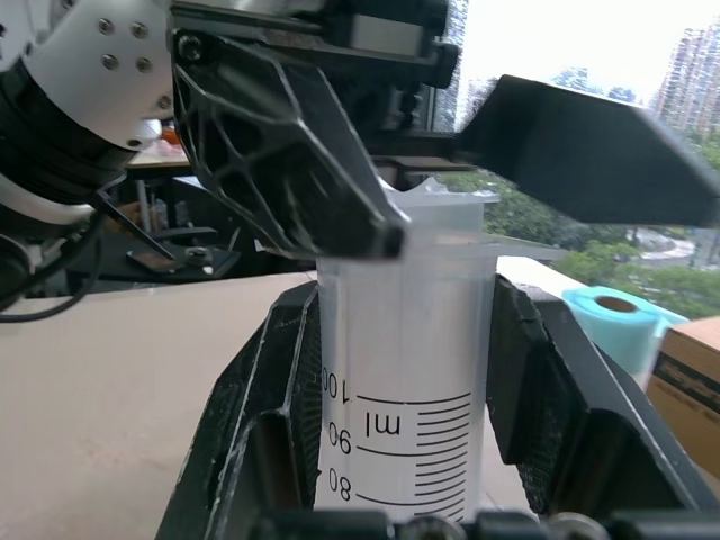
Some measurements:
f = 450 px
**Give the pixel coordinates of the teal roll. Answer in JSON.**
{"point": [614, 315]}

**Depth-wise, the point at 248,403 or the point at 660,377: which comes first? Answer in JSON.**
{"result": "point at 248,403"}

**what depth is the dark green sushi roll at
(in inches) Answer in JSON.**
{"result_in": null}

